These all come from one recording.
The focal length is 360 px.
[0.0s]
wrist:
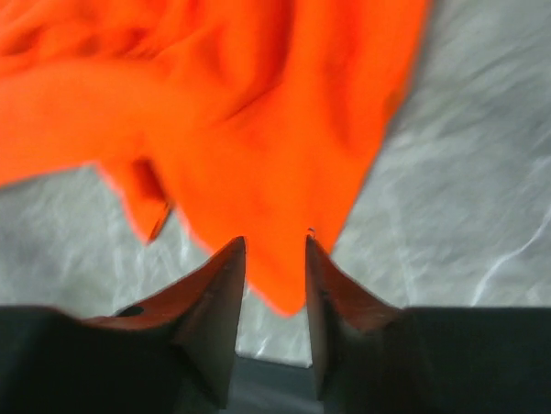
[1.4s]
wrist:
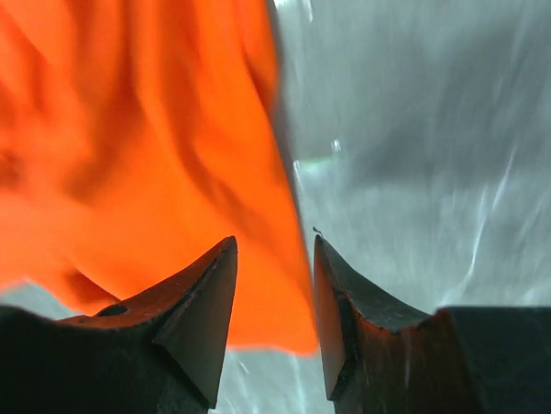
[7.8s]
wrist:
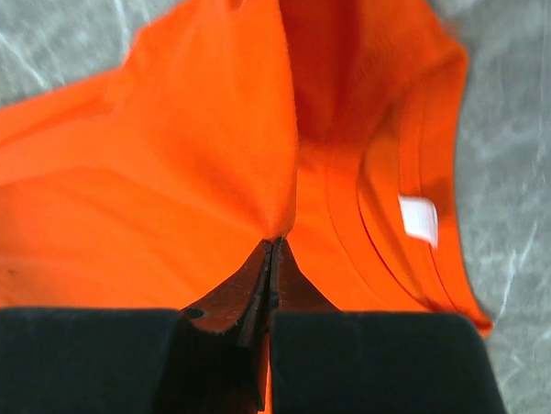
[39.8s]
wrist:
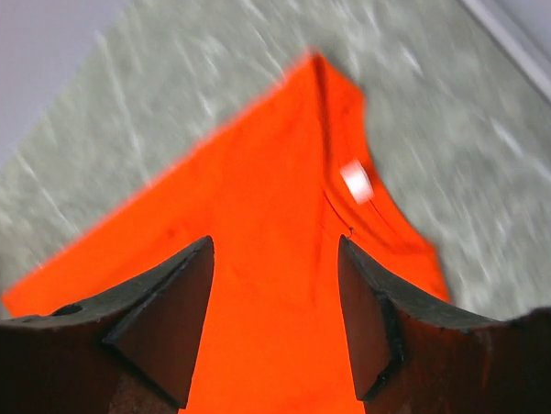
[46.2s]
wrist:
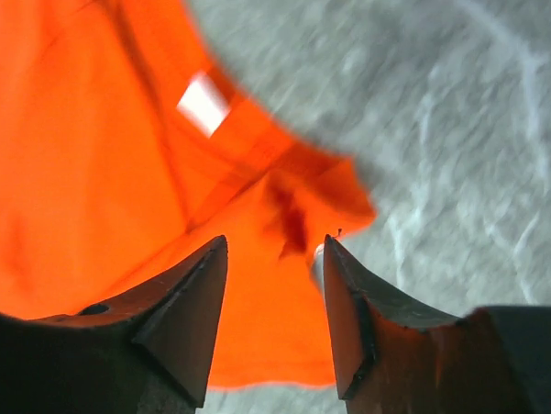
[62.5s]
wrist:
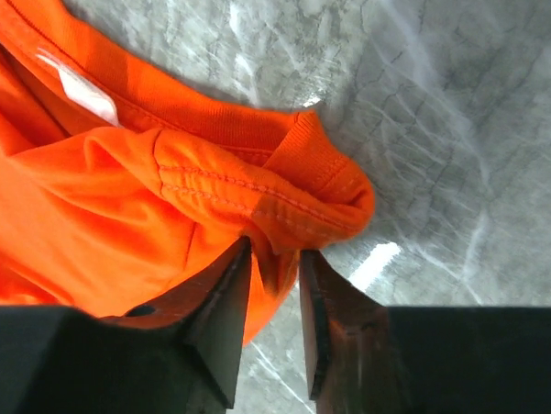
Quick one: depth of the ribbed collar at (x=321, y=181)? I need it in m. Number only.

0.125

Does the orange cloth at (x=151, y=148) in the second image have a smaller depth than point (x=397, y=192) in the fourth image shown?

Yep

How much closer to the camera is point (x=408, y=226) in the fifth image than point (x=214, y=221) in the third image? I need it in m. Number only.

0.064

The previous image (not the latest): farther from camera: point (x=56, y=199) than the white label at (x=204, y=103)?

Yep

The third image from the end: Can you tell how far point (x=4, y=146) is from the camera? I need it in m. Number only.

0.562

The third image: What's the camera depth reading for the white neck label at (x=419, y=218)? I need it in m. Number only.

0.217

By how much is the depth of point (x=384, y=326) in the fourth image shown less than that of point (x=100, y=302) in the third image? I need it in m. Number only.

0.331

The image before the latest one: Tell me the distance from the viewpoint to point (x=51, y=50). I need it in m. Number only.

0.210

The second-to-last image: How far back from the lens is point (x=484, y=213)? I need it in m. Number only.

0.211

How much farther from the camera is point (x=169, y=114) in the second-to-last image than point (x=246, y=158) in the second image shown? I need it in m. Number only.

0.043

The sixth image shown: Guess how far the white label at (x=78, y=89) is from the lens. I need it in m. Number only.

0.142

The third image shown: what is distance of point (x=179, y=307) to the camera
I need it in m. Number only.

0.354

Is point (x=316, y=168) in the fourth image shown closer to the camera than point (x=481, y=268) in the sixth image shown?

Nope

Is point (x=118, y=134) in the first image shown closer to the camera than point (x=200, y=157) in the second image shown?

Nope

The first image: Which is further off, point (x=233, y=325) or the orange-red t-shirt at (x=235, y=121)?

orange-red t-shirt at (x=235, y=121)

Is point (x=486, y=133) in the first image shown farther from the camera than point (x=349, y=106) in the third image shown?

Nope

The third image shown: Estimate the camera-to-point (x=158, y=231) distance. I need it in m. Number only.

0.317

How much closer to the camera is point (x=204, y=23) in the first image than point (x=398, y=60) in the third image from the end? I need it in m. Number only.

0.136

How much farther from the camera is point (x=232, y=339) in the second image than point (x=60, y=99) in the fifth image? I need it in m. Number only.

0.040

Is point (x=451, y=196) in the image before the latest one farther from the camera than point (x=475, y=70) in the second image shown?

Yep

